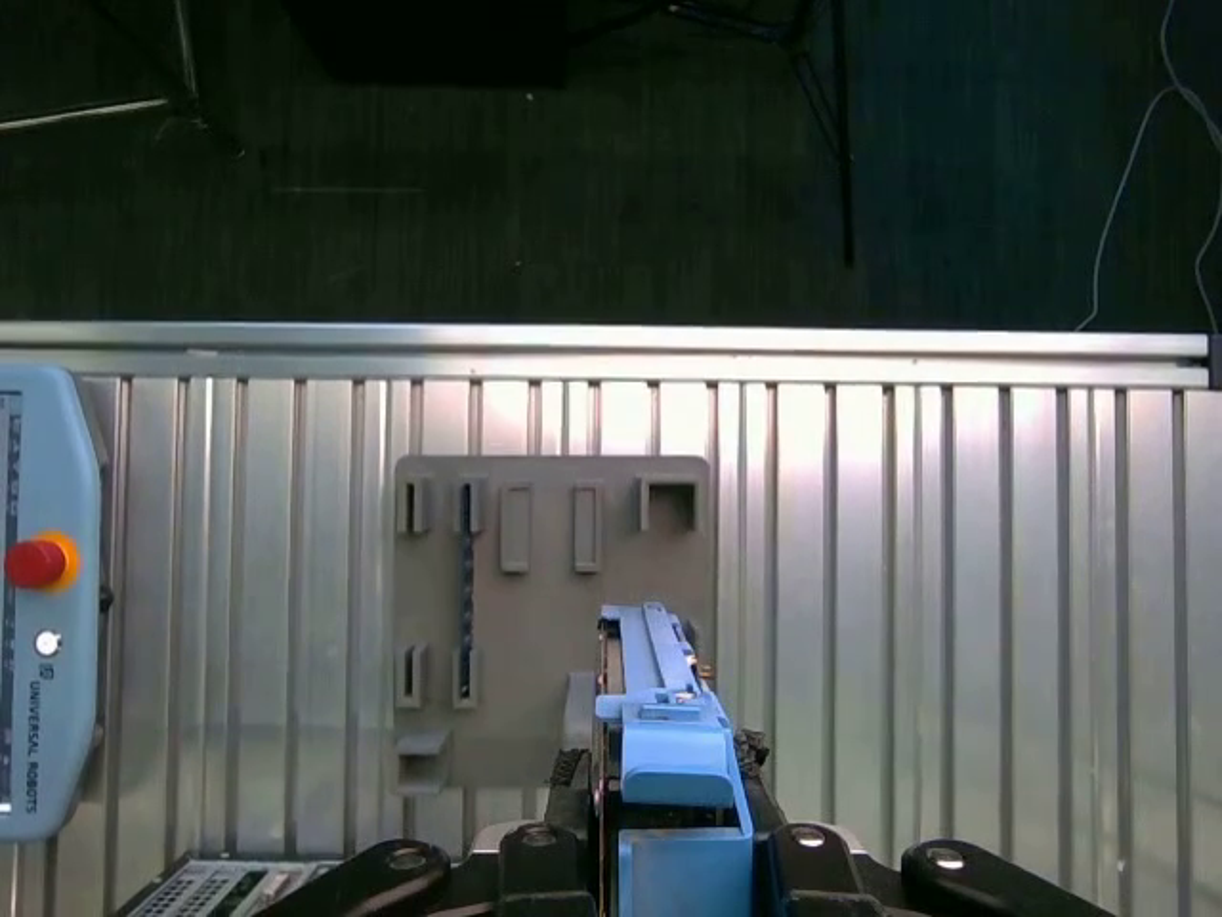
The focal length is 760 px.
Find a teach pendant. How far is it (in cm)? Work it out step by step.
Location: (37, 633)
Edges: (51, 367), (51, 835)
Apparent size = 835 - 367 = 468 px
Actual size ≈ 28.6 cm
Distance from the camera = focal length × actual size / apparent size = 760 × 28.6 / 468 = 46.4 cm
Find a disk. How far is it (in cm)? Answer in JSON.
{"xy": [659, 671], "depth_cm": 18.8}
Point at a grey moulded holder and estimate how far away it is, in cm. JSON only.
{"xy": [554, 574], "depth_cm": 49.2}
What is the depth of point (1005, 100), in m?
1.33
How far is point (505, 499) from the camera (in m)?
0.49
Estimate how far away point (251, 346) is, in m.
0.51
